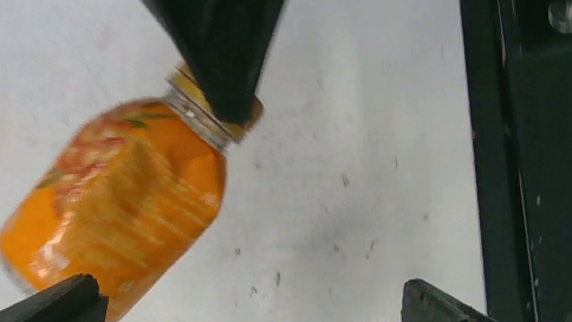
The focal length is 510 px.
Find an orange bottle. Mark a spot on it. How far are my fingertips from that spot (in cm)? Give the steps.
Where the fingertips would meet: pixel (248, 288), depth ≈ 14.9 cm
Orange bottle: pixel (121, 205), depth ≈ 19.2 cm
Ahead = object depth - fingertip depth = 19.2 - 14.9 = 4.3 cm
Right of the fingertips ≈ -5.0 cm
Down from the fingertips ≈ -2.6 cm
Straight-line distance = sqrt(ahead^2 + right^2 + down^2) = sqrt(4.3^2 + (-5.0)^2 + (-2.6)^2) = 7.1 cm
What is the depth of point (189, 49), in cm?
18.0
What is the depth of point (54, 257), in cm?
19.0
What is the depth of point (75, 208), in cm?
19.0
